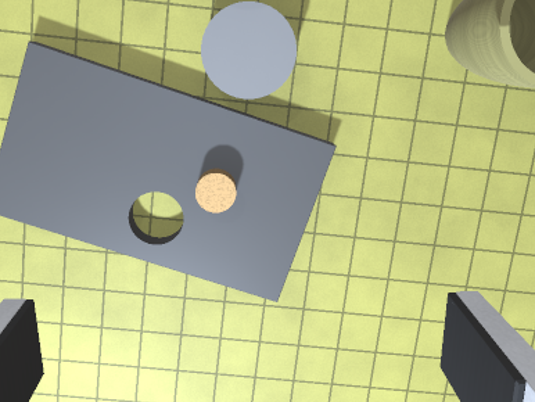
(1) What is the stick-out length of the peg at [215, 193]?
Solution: 0.01m
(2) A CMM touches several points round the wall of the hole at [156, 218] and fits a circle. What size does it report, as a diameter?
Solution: 0.03m
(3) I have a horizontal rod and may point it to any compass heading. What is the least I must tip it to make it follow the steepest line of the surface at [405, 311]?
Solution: 0 degrees
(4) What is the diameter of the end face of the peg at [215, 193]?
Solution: 0.02m
